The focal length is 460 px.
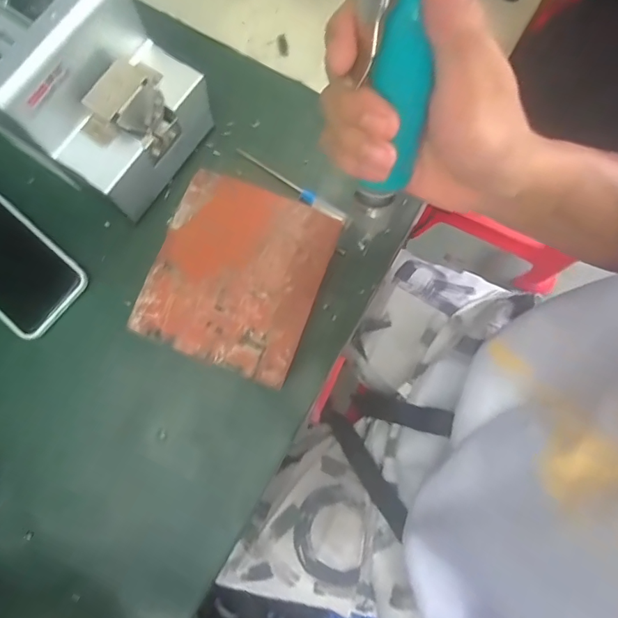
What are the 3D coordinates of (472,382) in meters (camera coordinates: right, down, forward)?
(0.141, 0.061, 0.427)

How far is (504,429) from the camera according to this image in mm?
377

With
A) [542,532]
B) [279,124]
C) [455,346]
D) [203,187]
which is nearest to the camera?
[542,532]

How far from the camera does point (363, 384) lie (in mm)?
641

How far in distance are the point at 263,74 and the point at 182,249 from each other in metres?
0.20

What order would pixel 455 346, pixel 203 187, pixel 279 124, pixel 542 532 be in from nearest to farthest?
1. pixel 542 532
2. pixel 203 187
3. pixel 279 124
4. pixel 455 346

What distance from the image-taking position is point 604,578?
0.27 m

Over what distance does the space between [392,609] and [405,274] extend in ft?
1.17

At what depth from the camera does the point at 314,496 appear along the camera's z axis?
0.54 meters

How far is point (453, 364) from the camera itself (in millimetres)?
494

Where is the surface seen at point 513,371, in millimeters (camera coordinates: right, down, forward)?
(159, 47, 387)

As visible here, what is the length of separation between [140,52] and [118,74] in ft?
0.15

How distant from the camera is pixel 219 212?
362 millimetres

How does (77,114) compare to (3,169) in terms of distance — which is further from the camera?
(3,169)

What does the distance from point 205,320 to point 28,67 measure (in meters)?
0.21

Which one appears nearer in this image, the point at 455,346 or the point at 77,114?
the point at 77,114

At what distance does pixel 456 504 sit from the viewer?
0.39 m

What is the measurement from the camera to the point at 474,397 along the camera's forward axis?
0.42 m

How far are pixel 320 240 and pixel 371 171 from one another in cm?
13.8

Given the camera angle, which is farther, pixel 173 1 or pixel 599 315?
pixel 173 1

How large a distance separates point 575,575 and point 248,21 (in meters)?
0.50

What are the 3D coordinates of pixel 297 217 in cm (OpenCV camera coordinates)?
(-1.1, -7.5, 36.6)

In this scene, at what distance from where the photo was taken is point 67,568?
1.208 ft
